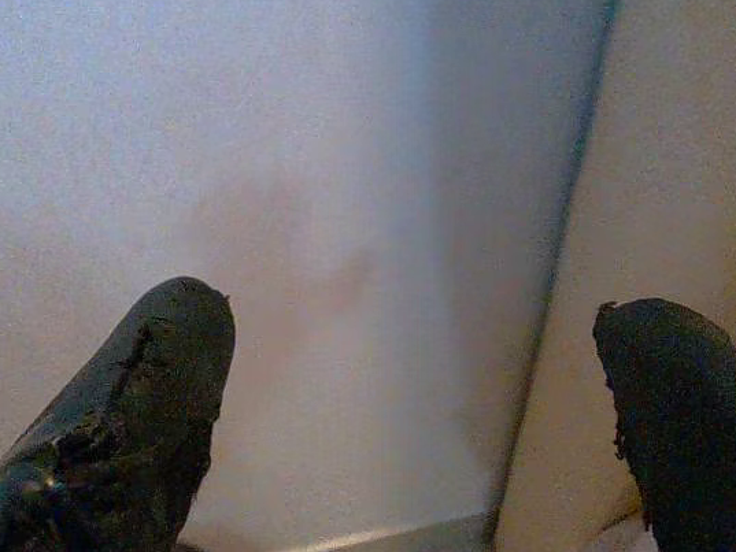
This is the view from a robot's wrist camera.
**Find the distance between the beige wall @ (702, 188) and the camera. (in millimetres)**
~253mm

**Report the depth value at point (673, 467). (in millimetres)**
~77mm

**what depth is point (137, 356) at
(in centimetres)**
~7.4cm

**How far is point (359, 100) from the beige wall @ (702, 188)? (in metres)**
~0.179m

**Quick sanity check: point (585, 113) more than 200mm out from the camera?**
yes

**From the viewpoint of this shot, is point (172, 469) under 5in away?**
yes

